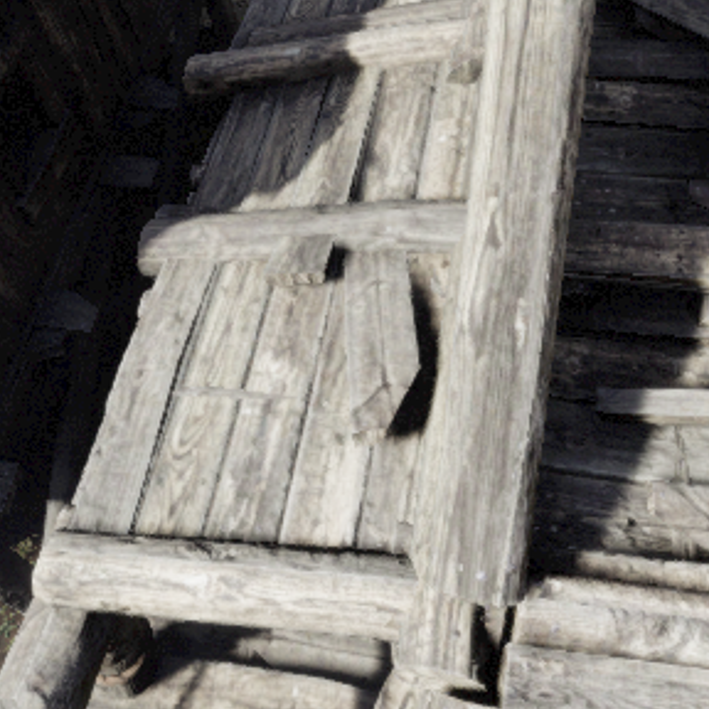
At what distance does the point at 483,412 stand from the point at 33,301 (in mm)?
5960

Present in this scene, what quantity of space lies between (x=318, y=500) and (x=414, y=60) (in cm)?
350

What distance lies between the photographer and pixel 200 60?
6375 mm

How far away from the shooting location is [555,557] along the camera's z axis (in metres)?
3.84

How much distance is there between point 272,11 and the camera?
6840mm

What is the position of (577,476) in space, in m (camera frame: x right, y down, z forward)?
(1.14, 0.61, 4.08)

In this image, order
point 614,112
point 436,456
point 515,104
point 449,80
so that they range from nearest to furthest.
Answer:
point 515,104
point 436,456
point 614,112
point 449,80

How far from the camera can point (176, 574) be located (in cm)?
406

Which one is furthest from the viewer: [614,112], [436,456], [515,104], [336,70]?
[336,70]

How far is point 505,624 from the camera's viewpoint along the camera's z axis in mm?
3711

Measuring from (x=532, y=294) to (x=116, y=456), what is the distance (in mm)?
2641

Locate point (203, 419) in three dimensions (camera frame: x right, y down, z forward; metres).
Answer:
(-0.89, 0.37, 4.68)

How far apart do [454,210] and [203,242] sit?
172cm

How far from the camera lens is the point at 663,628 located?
11.4 feet

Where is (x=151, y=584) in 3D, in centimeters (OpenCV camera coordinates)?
(-103, 115, 408)

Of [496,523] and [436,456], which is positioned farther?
[436,456]

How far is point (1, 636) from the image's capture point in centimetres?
927

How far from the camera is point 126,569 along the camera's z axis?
13.6 ft

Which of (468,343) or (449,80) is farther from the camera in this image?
(449,80)

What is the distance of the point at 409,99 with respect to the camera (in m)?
5.71

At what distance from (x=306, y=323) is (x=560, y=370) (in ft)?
5.03

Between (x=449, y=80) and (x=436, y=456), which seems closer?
(x=436, y=456)

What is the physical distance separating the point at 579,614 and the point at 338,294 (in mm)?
2316
